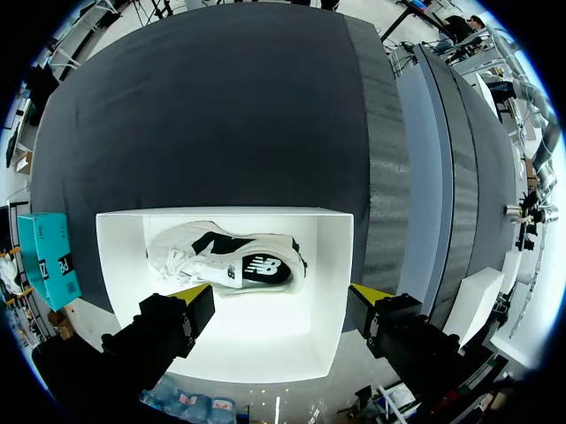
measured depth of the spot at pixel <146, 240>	32 cm
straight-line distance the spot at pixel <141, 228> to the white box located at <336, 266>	38 cm
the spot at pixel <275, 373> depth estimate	26 cm
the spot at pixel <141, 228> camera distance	31 cm
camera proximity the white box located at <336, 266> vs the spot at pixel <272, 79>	the white box located at <336, 266>
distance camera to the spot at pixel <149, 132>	30 cm
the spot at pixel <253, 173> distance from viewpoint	34 cm
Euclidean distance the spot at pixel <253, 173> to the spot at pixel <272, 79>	22 cm
